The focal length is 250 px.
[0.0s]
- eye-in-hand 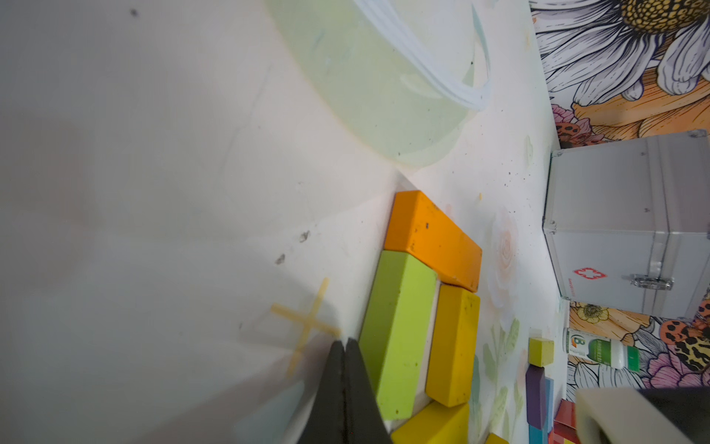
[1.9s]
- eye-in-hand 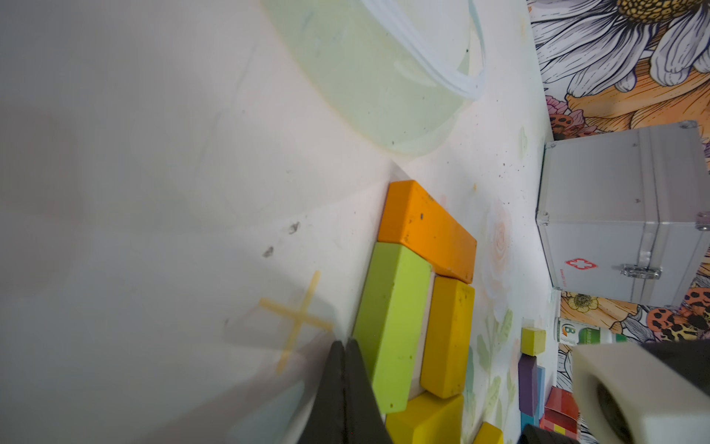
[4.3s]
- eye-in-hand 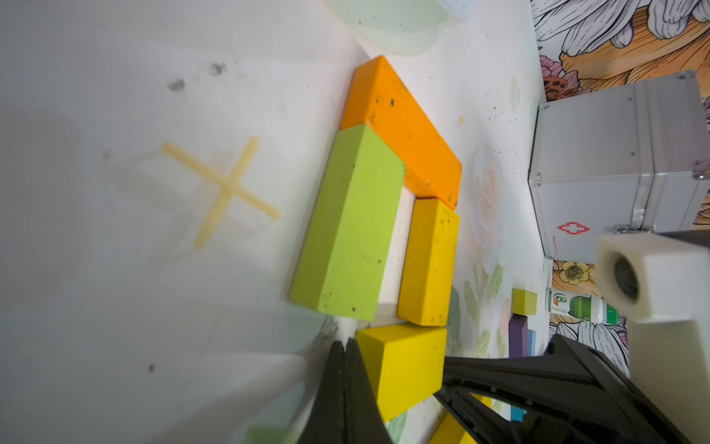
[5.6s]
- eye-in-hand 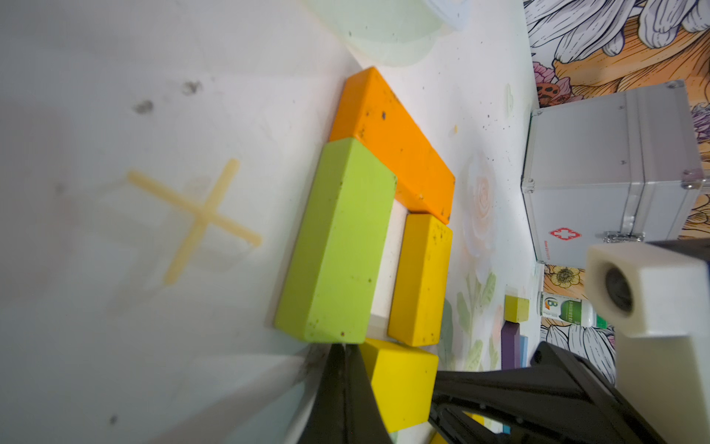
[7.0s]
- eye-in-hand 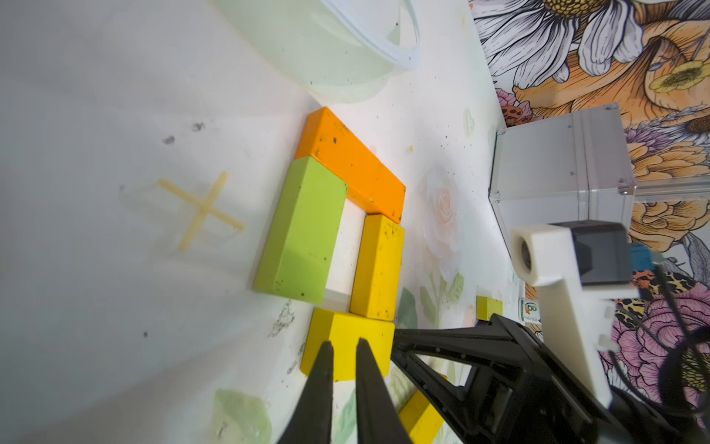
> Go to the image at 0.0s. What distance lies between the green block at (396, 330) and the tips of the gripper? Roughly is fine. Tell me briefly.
Around 2 centimeters to the green block at (396, 330).
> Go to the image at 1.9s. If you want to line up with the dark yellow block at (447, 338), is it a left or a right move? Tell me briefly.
Right for the dark yellow block at (447, 338).
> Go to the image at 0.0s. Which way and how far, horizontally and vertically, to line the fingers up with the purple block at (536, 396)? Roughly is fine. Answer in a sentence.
Shift 23 centimeters right and 23 centimeters down.
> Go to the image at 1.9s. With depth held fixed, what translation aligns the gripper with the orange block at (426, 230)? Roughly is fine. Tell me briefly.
4 centimeters right and 3 centimeters up, then it's aligned.
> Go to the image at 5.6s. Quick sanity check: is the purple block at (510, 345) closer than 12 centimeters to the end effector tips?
No.
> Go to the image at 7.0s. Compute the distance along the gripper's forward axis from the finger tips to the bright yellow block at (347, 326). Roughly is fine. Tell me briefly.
About 3 centimeters.
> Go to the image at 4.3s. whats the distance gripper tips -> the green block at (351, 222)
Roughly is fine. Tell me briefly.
About 5 centimeters.
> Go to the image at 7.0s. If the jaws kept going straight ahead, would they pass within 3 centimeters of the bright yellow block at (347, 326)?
Yes.
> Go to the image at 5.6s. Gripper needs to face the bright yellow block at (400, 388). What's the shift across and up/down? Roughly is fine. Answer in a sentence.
2 centimeters right and 2 centimeters down should do it.
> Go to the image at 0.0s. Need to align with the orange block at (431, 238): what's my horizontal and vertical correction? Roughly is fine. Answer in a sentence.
Shift it 4 centimeters right and 2 centimeters up.
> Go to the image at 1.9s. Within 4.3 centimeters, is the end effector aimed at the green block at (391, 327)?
Yes.
